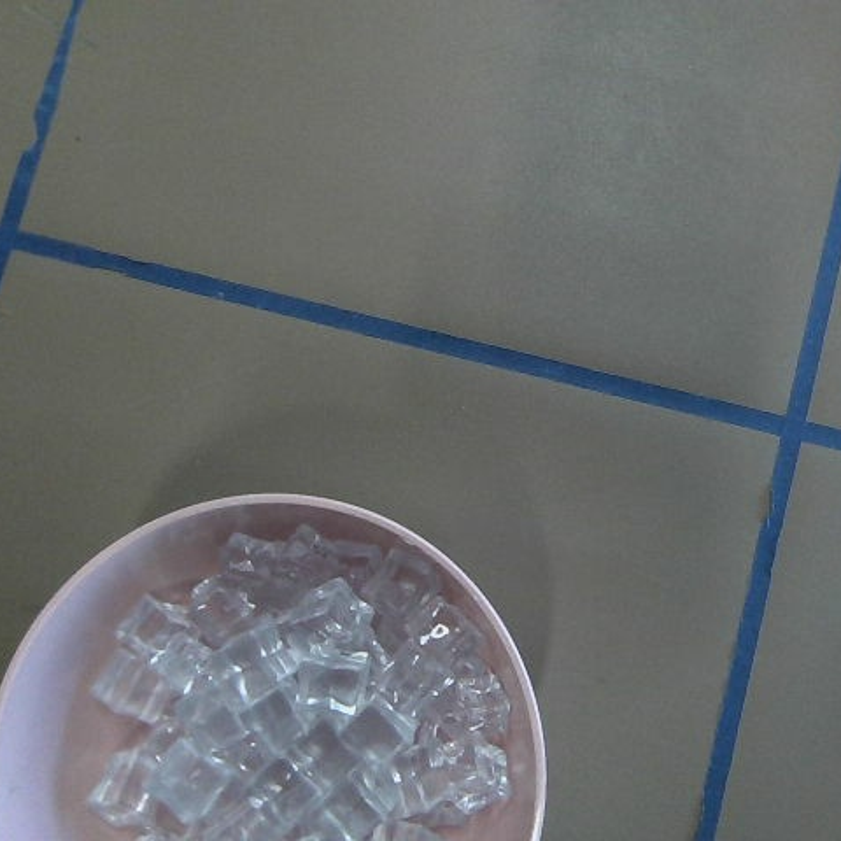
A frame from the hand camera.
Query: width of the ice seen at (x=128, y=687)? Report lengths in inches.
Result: 1.2
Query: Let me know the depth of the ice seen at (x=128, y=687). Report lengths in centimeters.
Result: 33.7
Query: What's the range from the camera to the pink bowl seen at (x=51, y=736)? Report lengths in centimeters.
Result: 31.9
